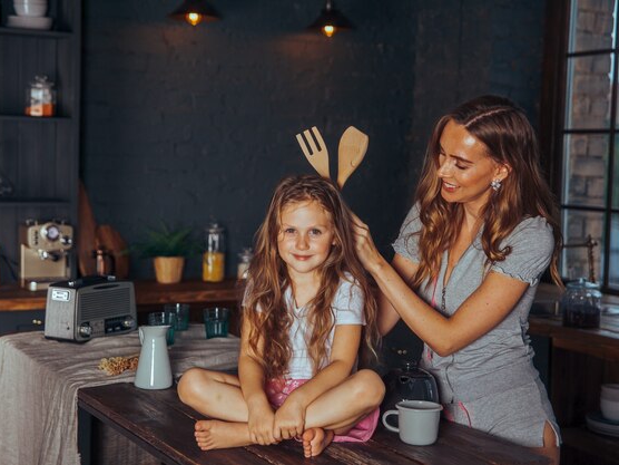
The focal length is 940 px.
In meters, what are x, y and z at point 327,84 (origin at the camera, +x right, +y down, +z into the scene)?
(0.11, -0.85, 5.44)

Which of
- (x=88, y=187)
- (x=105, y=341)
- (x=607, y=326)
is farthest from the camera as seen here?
(x=88, y=187)

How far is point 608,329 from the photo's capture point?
12.8 feet

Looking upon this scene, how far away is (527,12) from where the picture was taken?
506 centimetres

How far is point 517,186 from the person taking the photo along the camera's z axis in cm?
221

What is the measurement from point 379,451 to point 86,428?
92 centimetres

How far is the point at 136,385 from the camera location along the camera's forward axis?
98.6 inches

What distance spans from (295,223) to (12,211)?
277 cm

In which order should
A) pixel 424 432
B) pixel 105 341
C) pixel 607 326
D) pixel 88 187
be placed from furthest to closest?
pixel 88 187, pixel 607 326, pixel 105 341, pixel 424 432

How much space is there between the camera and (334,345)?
86.3 inches

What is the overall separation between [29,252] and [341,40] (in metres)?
2.18

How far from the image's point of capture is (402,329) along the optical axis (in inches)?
189

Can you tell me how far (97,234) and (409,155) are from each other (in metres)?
1.97

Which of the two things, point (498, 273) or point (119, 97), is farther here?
point (119, 97)

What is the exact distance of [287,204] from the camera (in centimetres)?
222

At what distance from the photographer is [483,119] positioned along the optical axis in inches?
85.8

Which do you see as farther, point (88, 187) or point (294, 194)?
point (88, 187)

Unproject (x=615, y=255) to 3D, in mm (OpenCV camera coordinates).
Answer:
(1522, 116, 4705)

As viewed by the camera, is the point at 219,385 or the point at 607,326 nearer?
the point at 219,385

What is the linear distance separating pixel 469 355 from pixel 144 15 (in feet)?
10.7

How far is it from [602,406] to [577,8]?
211cm

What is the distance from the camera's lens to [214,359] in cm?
284

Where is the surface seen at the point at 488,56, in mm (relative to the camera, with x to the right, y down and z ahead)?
(951, -936, 5025)
